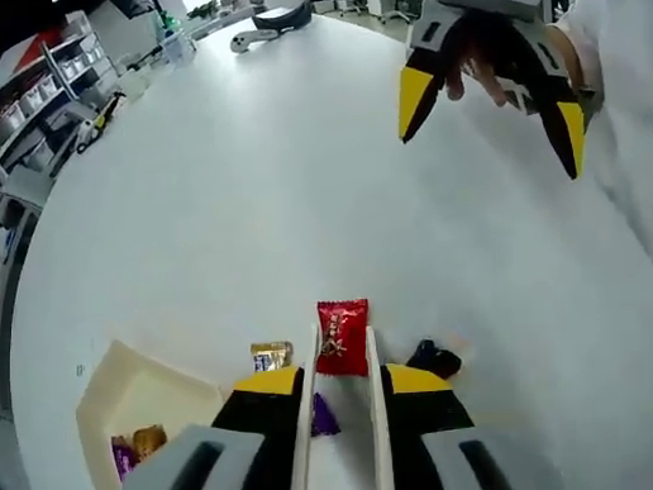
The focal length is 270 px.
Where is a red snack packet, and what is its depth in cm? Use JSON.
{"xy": [342, 357], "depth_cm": 14.8}
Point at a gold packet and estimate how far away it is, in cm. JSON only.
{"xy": [272, 356], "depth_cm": 15.1}
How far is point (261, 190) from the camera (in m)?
0.230
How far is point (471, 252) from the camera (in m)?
0.168
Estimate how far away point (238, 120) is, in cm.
31.0
